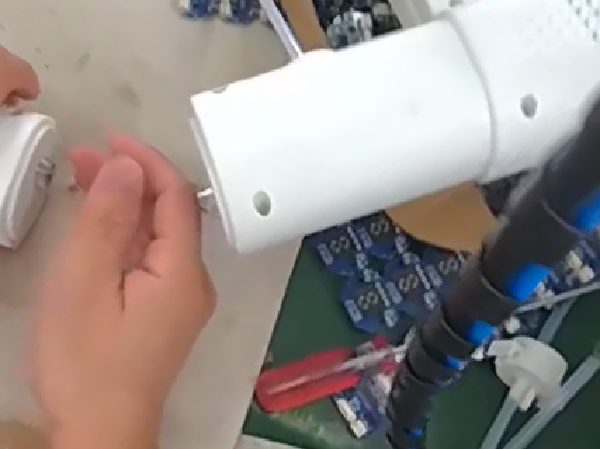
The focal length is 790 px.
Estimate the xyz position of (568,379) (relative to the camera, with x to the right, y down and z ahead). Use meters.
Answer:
(0.123, 0.071, 0.382)

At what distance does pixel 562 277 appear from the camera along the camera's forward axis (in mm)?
399

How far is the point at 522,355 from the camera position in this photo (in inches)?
14.80

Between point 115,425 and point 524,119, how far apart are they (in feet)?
0.640

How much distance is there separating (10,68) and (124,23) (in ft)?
0.309

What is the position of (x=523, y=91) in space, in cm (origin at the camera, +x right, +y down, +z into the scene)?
(8.2, -4.9, 29.9)

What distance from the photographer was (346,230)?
39.9 centimetres

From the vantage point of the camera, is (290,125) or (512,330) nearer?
(290,125)

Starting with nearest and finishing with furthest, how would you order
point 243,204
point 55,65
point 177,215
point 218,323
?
point 243,204
point 177,215
point 218,323
point 55,65

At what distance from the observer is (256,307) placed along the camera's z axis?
0.377 meters

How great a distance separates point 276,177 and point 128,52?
0.164 meters

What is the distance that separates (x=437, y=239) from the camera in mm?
398

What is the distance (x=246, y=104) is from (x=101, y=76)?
0.142m

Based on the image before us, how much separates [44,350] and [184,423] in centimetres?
8.4

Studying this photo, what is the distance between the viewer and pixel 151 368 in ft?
1.022

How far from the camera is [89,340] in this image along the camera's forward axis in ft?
0.999

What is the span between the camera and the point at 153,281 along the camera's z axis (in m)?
0.311

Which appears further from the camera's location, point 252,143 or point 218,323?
point 218,323

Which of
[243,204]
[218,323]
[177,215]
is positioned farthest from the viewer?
[218,323]

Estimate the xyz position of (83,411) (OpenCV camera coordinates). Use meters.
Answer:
(-0.085, 0.073, 0.306)

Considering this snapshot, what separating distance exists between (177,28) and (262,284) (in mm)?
149

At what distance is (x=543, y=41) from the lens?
303 millimetres

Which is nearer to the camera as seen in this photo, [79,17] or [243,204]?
[243,204]
